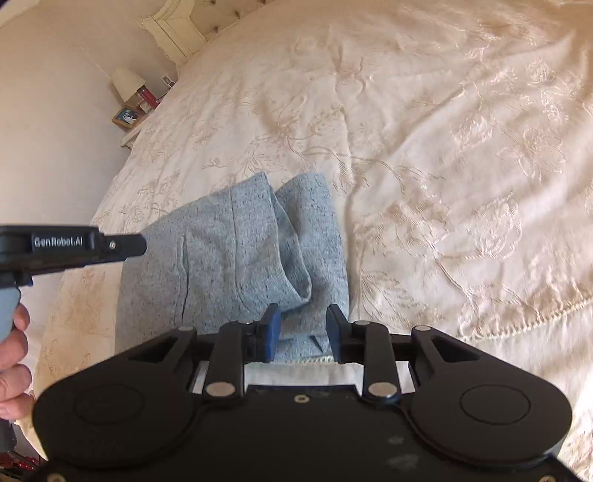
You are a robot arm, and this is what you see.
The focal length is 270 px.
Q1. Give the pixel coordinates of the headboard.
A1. x=178, y=29

